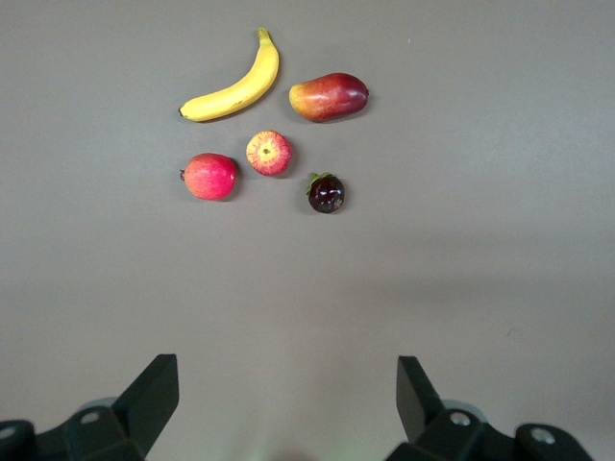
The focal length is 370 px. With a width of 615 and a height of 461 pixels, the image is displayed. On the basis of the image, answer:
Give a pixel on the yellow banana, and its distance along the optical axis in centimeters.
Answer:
[235,88], 58.0 centimeters

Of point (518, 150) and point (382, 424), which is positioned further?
point (382, 424)

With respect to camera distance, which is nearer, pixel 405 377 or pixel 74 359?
pixel 405 377

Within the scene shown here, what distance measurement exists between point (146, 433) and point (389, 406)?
0.65m

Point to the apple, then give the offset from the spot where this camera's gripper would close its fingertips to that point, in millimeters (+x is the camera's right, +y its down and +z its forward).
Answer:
[270, 153], offset (-51, -186, 402)

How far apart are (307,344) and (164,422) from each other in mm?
553

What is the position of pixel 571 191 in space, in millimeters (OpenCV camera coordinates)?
(437, -72, 619)

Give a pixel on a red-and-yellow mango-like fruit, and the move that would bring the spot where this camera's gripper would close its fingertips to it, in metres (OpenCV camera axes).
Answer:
(329,97), offset (0.038, -0.269, 0.395)

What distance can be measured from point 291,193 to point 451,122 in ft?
0.95

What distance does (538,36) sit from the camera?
58.9cm

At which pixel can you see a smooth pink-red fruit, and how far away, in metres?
(210, 176), 0.568 metres

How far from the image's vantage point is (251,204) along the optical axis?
641 millimetres

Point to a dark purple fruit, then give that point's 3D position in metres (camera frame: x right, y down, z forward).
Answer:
(327, 193), at (0.026, -0.064, 0.583)

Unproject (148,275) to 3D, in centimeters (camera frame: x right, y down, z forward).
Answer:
(-29.1, 7.3, 66.6)

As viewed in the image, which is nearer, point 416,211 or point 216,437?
point 416,211

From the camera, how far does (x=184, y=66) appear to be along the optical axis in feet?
2.01

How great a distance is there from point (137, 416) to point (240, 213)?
21.22 inches

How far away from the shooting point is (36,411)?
0.71 m

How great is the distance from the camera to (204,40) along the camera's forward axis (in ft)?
1.99

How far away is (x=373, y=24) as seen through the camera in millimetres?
594

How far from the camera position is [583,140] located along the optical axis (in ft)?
1.99

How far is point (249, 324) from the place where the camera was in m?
0.67
